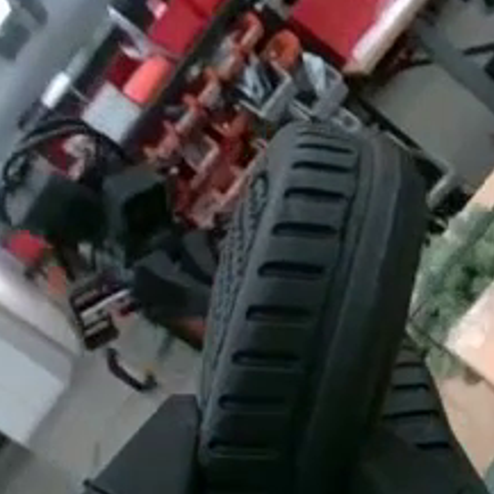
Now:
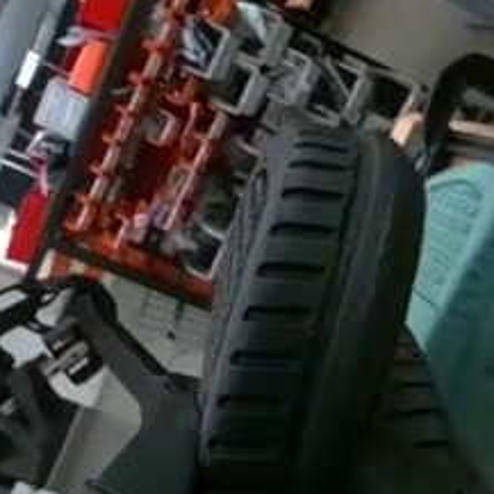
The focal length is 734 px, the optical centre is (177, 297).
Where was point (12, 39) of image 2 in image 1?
[38, 64]
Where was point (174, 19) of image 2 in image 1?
[240, 54]
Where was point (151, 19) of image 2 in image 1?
[218, 49]
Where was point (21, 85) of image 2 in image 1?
[46, 103]
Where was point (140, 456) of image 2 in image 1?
on the gripper
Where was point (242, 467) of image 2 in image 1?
on the gripper
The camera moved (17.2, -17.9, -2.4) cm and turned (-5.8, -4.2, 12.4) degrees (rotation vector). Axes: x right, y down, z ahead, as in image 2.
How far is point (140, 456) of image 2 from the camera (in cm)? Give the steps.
Match in image 1: it moves with the camera, so can't triangulate
Depth by eye ≈ 8.1 cm
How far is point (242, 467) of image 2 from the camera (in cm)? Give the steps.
Match in image 1: it moves with the camera, so can't triangulate
Depth by eye ≈ 8.5 cm
